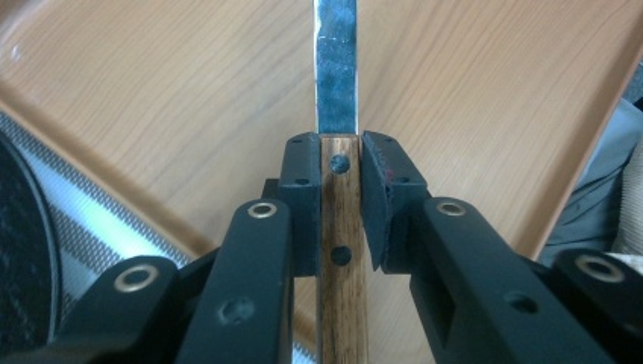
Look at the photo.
Q1. How far into the scene is the knife @ column 338, row 188, counting from the camera? Tell me briefly.
A1. Close to 105 mm.

Q2. Can you tell if the spot at column 405, row 72 is more than 100 mm away from the camera?
A2. yes

Q3. Tell me how far into the scene the spot at column 90, row 75 sits, measured from the camera. Tell me briefly.
A3. Its depth is about 181 mm.

Q4. Which one is closer to the lens, the spot at column 182, row 114 or the spot at column 254, row 234, in this image? Tell me briefly.
A4. Should be the spot at column 254, row 234.

Q5. I'd like the distance from the camera to the spot at column 411, row 90. Tell me briefly.
A5. I'd say 196 mm.

Q6. How much extra depth does the spot at column 376, row 26 have over the spot at column 163, row 270? Tell me briefly.
A6. Looks like 139 mm.

